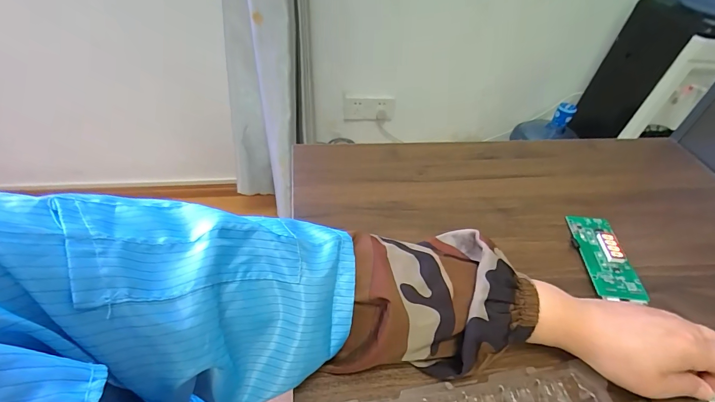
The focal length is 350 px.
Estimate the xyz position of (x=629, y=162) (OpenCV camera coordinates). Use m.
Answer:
(0.383, -0.054, 0.497)

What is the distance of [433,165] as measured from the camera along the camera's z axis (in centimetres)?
46.1

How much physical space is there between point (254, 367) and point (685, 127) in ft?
2.18

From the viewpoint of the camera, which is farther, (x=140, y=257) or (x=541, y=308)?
(x=541, y=308)

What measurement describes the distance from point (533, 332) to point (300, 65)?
1382 millimetres

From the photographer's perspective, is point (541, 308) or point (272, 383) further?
point (541, 308)

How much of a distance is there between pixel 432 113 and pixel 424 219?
136.6cm

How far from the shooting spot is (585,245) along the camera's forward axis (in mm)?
377

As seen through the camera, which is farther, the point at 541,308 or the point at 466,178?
the point at 466,178

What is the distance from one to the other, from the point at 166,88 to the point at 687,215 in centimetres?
122.0

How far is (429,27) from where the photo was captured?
1257 millimetres

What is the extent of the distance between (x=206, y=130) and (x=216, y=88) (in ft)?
0.49

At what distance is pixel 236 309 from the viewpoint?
0.21 m

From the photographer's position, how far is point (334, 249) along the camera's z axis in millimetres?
255

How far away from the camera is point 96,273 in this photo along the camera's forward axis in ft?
0.52

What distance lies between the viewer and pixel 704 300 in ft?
1.14

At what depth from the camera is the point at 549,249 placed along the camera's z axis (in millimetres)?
377

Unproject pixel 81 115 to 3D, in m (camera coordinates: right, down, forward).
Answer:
(-0.854, -0.265, 1.089)

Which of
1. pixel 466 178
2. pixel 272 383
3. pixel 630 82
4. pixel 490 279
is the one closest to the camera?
pixel 272 383

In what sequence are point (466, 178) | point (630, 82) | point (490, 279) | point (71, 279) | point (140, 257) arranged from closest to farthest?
point (71, 279)
point (140, 257)
point (490, 279)
point (466, 178)
point (630, 82)

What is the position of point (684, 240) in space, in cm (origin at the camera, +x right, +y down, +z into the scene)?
(37.0, 4.4, 39.9)

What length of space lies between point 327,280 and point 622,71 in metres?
1.21

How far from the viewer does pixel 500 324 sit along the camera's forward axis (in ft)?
0.83
